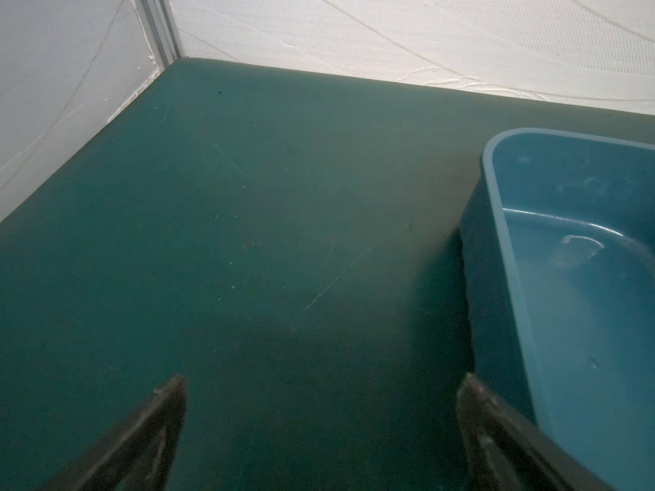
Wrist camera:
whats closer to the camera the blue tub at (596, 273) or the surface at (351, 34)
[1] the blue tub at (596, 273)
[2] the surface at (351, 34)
1
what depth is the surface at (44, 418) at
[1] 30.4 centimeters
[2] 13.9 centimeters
2
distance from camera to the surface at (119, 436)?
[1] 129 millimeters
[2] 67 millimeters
2
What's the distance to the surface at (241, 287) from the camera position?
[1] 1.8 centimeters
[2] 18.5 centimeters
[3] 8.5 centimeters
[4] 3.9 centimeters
2
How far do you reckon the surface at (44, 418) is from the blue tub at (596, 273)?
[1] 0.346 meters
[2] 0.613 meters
1
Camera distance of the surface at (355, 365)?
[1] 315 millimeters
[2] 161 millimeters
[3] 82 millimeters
2
